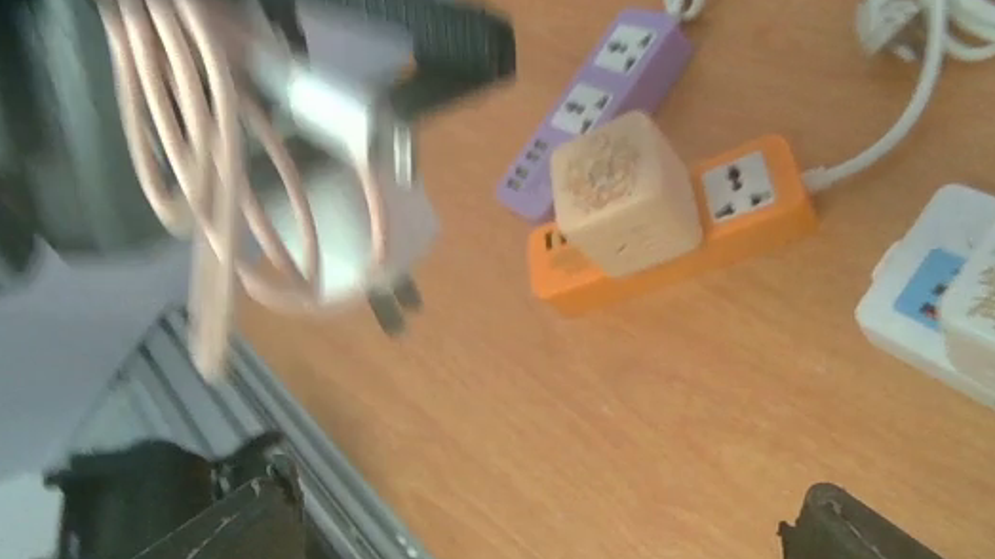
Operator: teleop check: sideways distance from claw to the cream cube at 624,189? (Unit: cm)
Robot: Right: 3.6cm.
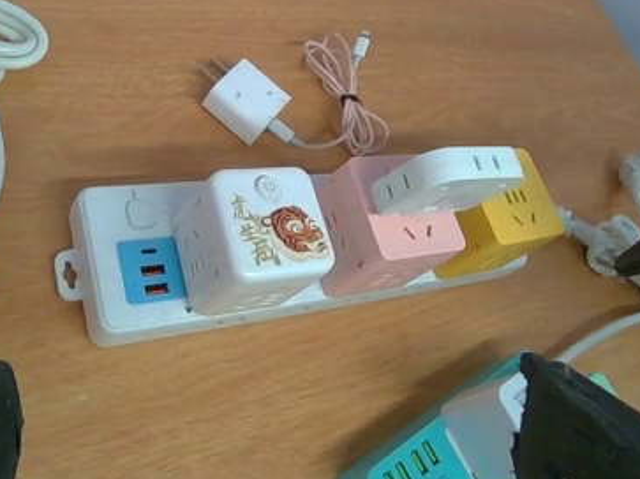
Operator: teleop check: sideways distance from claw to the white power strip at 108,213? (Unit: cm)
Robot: Left: 8.3cm.
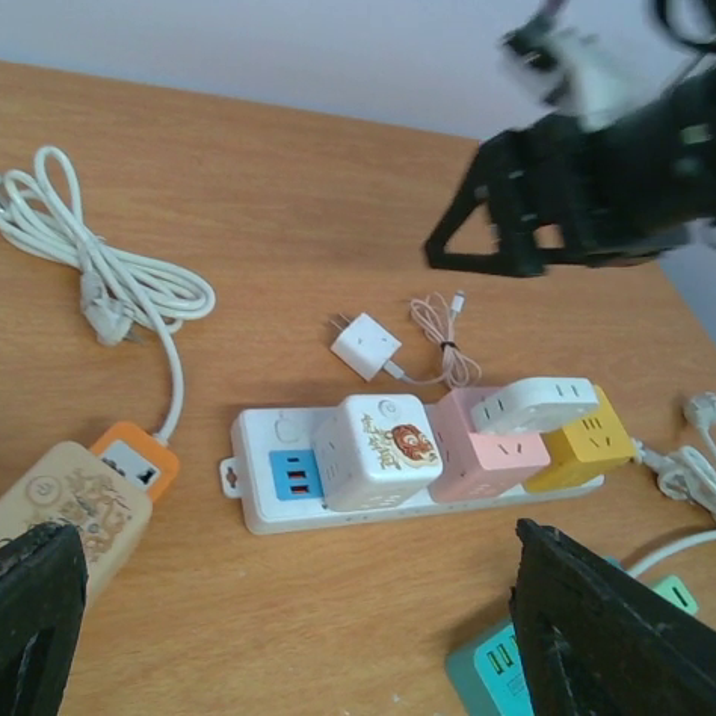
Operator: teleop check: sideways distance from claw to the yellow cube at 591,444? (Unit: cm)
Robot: Right: 20.2cm.
